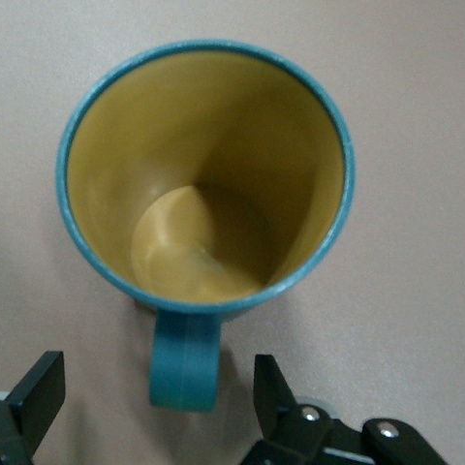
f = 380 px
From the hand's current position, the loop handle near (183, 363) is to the right.
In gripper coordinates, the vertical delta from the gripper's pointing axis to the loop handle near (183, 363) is 0.03 metres up.
